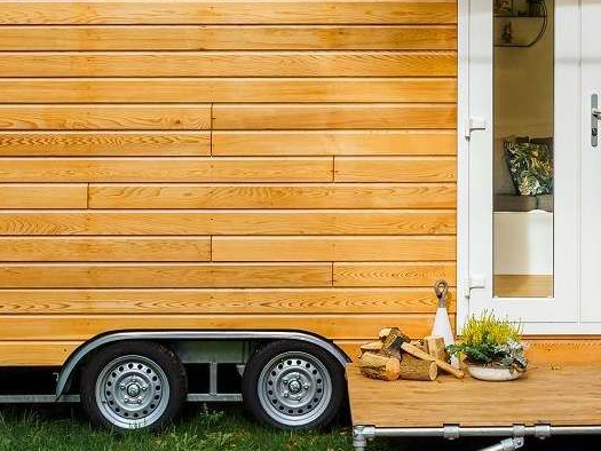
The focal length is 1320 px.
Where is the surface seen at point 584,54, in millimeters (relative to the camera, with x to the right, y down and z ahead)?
(1204, -731, 5657)

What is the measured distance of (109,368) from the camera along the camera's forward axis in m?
5.63

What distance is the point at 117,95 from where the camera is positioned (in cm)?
553

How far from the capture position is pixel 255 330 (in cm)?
560

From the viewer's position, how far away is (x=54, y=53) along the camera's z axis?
5493mm

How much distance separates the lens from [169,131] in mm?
5548

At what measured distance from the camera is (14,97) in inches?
216

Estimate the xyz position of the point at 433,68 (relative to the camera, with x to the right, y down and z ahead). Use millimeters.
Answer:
(560, -669, 5597)

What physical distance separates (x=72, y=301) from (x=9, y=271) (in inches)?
11.6

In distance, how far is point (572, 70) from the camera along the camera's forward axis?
223 inches

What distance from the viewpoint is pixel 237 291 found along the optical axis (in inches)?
220

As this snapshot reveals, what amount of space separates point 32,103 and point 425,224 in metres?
1.74

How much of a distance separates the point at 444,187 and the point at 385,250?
37cm

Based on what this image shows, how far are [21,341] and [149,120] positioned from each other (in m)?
1.08

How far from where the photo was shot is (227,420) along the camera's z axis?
580 cm

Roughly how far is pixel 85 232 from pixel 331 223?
1.04m

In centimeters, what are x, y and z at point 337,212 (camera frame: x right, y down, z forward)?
(15, -6, 559)

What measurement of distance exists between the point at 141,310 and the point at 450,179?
1417mm
